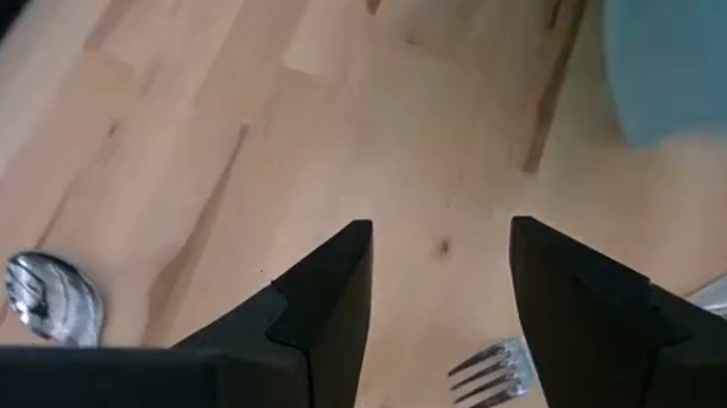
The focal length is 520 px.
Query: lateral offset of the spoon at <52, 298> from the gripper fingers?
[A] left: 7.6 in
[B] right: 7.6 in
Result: [A] left: 7.6 in
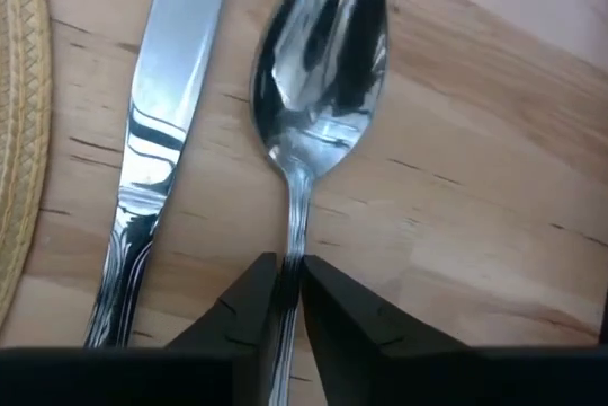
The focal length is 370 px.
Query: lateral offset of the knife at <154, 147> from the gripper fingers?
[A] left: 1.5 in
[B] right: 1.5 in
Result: [A] left: 1.5 in
